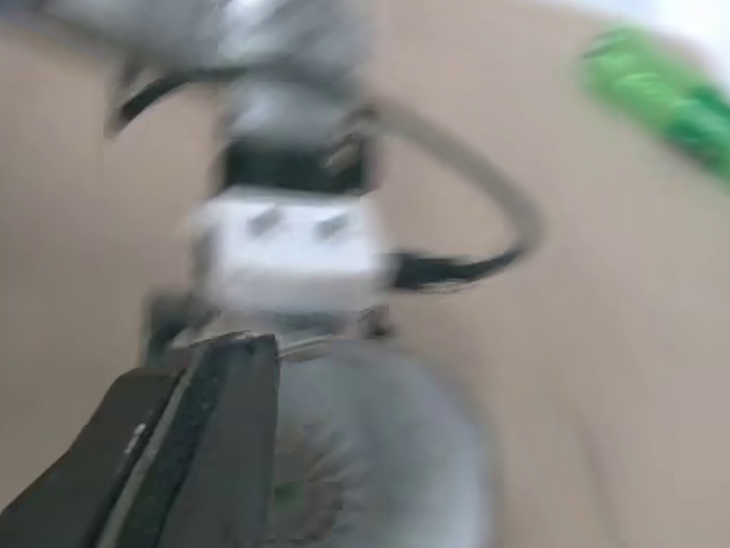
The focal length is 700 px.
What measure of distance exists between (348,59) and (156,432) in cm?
21.0

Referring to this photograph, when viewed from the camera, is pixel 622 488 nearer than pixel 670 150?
Yes

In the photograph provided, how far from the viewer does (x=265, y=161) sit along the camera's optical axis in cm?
25.5

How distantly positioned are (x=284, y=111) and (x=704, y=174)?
46.6 cm

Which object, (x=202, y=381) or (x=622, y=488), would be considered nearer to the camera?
(x=202, y=381)

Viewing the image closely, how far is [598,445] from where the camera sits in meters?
0.35

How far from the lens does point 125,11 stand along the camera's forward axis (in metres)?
0.25

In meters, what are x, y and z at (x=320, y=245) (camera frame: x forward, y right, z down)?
(0.203, -0.012, -0.008)

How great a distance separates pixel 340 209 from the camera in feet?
0.69

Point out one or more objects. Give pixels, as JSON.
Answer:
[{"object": "shuttlecock", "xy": [341, 497]}]

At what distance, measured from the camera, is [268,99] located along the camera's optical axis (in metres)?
0.25

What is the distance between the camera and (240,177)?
255 mm

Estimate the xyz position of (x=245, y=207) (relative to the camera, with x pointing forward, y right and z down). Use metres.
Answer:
(0.208, -0.034, -0.019)

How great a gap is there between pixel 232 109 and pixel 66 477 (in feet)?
0.68

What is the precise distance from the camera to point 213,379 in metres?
0.08

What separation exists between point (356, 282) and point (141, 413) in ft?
0.43

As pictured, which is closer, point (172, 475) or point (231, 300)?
point (172, 475)

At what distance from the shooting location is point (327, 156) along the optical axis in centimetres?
25.9
